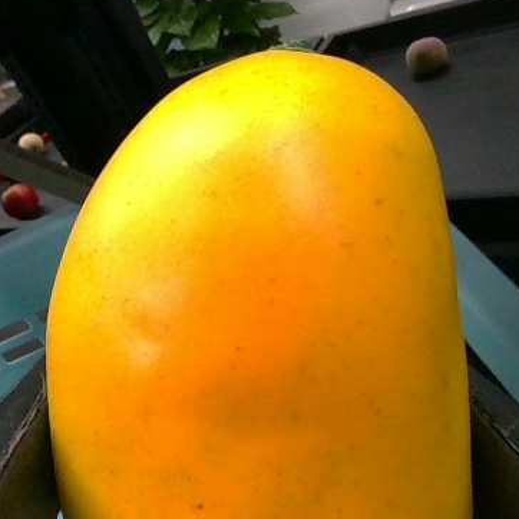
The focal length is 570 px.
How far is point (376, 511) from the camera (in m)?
0.064
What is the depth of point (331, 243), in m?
0.065
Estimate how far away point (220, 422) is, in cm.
6.4
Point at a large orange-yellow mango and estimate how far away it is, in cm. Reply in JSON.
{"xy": [261, 333], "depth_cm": 6.4}
